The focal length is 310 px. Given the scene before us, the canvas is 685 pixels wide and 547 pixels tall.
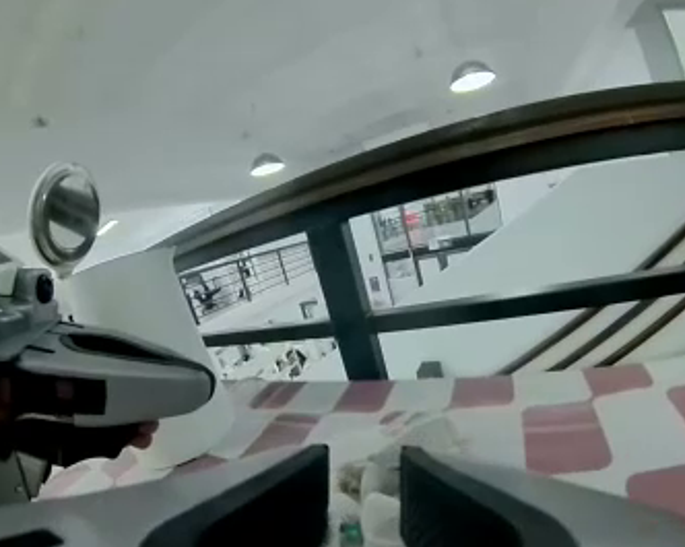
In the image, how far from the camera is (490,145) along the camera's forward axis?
0.32 metres

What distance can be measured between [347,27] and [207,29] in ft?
5.30

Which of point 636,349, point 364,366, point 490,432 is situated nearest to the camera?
point 490,432

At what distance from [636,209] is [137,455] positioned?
7.110 ft

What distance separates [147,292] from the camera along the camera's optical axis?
0.999 feet

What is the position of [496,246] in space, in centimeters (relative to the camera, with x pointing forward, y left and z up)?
(173.5, -91.6, 17.1)

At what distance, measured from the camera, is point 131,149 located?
3839 mm

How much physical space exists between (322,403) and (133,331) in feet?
0.75

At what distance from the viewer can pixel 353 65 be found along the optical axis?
4015 mm

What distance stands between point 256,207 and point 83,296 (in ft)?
0.91

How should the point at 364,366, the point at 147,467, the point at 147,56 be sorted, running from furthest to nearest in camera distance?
1. the point at 147,56
2. the point at 364,366
3. the point at 147,467

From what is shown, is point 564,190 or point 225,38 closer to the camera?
point 564,190

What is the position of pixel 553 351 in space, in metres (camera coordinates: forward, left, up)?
(1.586, -1.264, -0.456)

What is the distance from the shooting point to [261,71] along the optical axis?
3822 millimetres

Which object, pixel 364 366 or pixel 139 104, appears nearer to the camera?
pixel 364 366

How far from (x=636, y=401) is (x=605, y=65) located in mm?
3681

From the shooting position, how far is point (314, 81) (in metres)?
4.29

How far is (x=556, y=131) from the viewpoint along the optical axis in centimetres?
28.2

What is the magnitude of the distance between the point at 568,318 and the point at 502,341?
425 millimetres

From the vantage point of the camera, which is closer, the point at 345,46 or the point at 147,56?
the point at 147,56

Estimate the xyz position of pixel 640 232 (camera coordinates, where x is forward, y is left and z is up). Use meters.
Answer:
(1.282, -1.620, 0.260)

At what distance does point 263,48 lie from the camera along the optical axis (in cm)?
340.7

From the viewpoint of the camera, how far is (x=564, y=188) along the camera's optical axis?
1.48 metres
